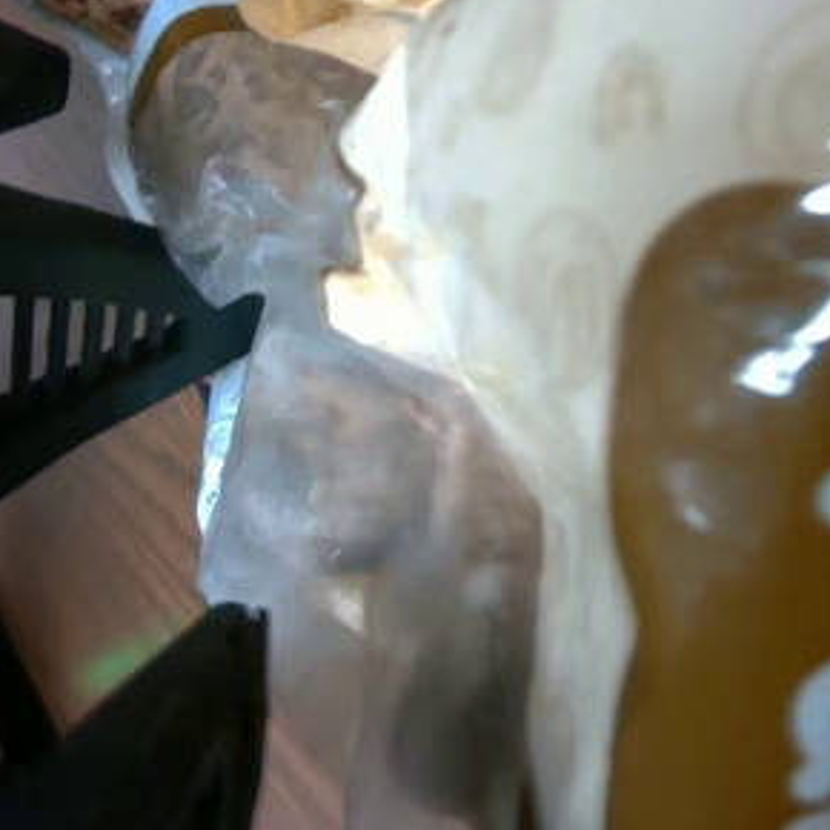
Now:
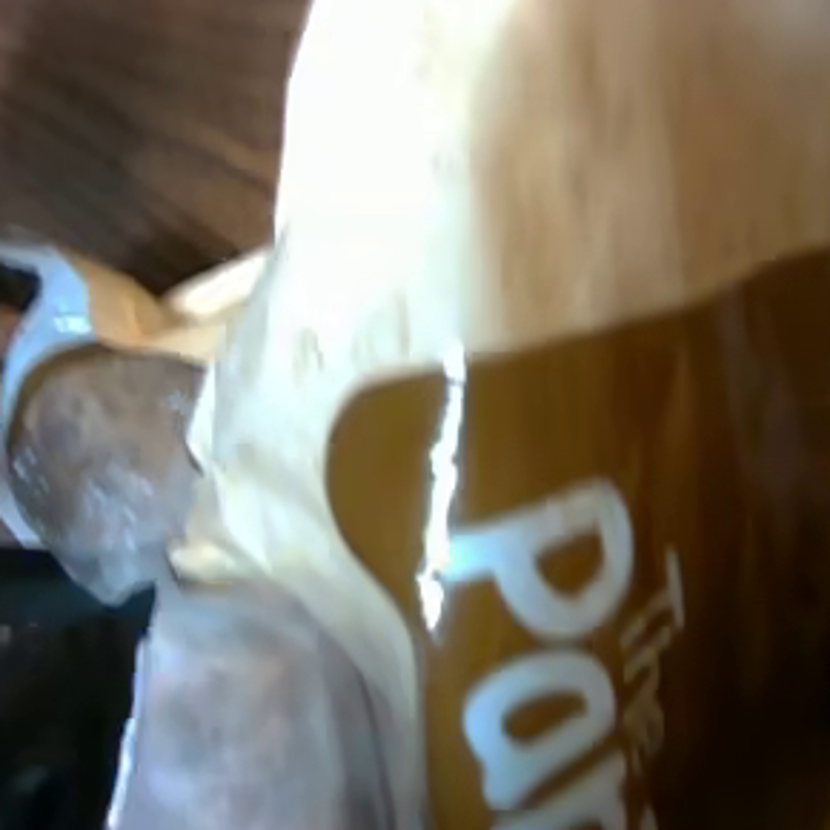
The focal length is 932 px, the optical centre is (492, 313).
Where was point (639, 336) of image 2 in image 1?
moved
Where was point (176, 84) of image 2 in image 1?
out of view
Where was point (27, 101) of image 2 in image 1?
out of view
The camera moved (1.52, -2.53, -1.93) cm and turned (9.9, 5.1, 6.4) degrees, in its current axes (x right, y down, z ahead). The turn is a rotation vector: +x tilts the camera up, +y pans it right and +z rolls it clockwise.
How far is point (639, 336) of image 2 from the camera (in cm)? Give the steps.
Same point in image 1: it moved, so can't triangulate
Depth by eye ~ 7.1 cm
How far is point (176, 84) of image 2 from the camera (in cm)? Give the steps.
Same point in image 1: out of view, so can't triangulate
Depth by eye ~ 16.7 cm
